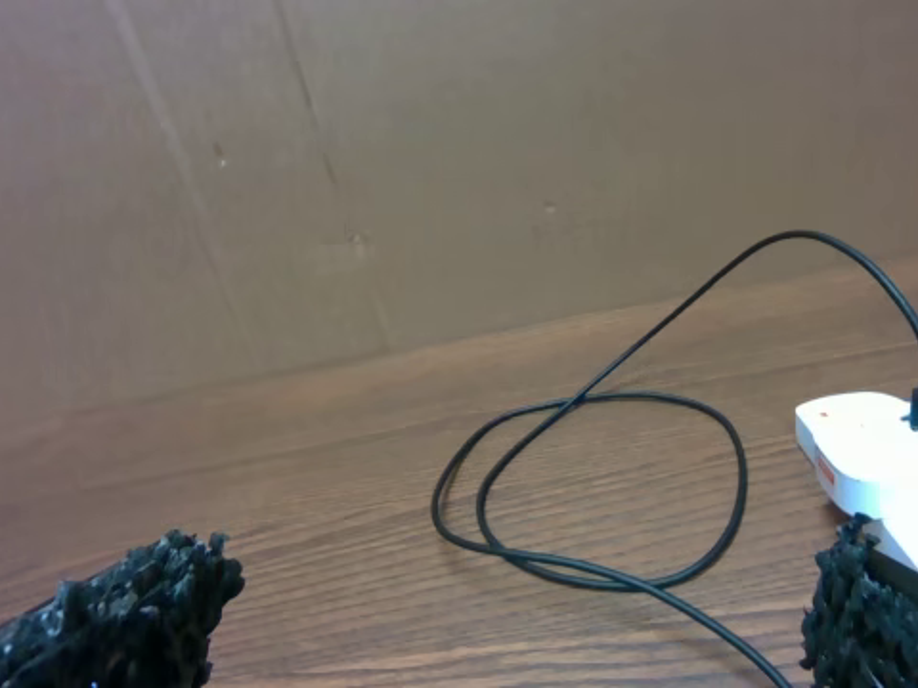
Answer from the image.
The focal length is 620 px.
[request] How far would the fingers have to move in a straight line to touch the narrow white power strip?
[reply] 254mm.
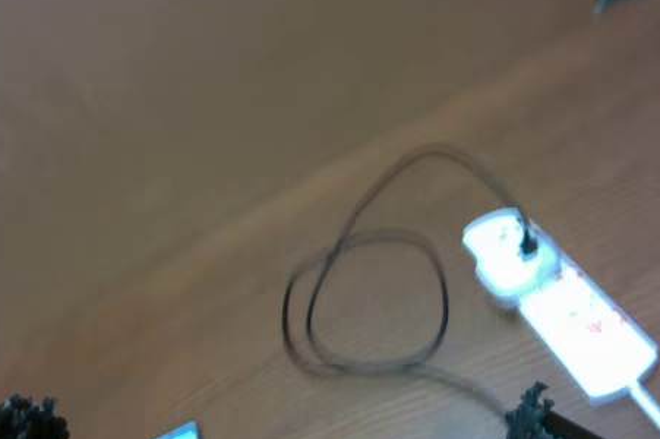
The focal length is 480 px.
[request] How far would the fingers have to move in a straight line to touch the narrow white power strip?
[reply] 403mm.
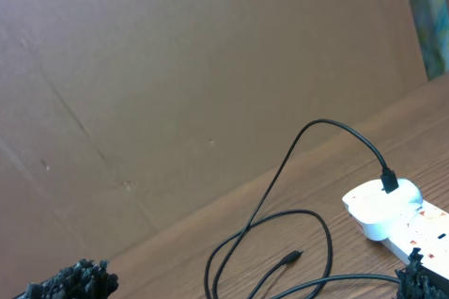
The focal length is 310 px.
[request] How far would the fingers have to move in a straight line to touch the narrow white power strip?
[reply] 253mm.
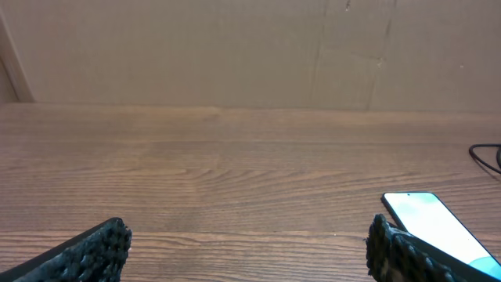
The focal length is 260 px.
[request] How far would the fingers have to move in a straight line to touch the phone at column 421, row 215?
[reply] 325mm.
